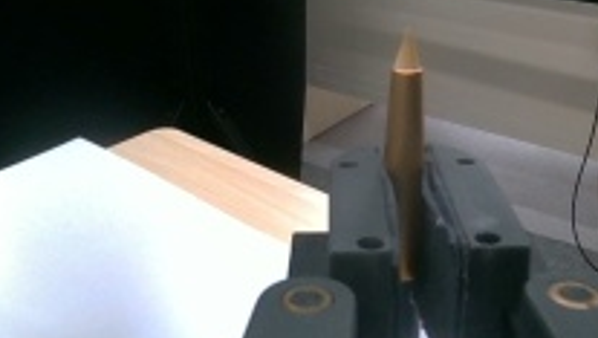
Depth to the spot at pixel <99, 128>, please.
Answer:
151.3 centimetres.
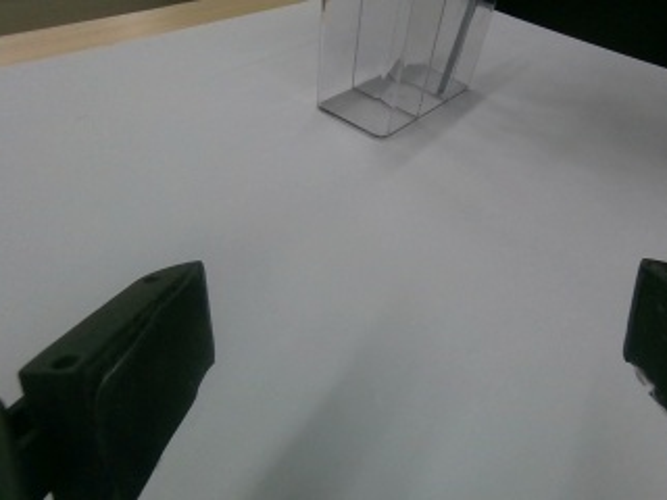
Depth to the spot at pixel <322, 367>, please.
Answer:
17.2 centimetres.
